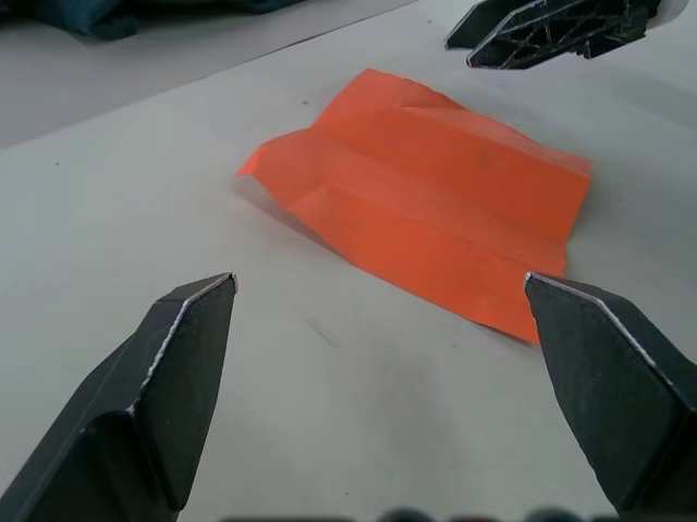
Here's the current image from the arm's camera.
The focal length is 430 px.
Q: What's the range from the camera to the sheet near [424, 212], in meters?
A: About 0.20 meters
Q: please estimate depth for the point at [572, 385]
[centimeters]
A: About 8 centimeters
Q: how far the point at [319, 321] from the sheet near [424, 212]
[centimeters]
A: About 8 centimeters
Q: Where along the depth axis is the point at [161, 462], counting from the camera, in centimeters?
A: About 6 centimeters
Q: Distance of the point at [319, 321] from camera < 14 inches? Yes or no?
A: Yes
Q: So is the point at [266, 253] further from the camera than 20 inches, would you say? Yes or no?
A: No
